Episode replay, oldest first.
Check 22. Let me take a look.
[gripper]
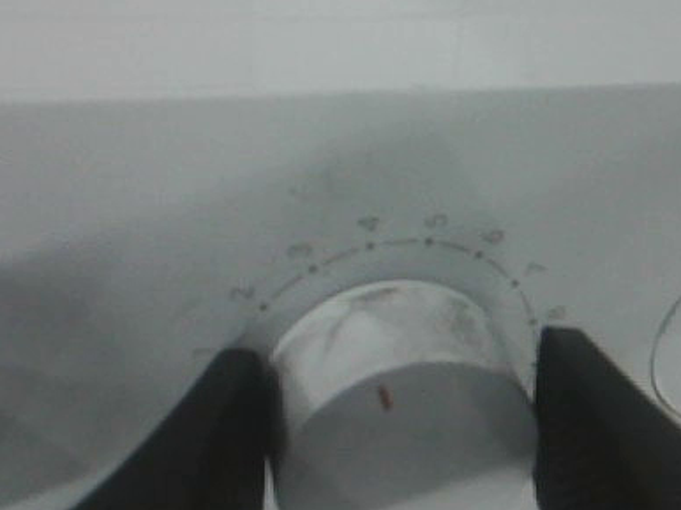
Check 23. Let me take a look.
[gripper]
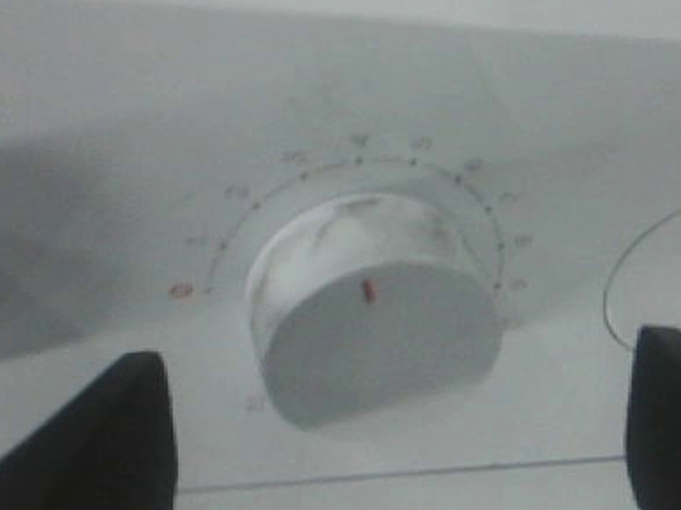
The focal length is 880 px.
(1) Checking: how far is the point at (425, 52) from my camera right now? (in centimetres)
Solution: 12.0 centimetres.
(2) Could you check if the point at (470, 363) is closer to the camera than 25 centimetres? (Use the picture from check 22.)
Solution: Yes.
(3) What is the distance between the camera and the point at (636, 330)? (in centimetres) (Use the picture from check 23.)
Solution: 15.9 centimetres.
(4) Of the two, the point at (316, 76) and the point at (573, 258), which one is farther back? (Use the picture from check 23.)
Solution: The point at (573, 258).
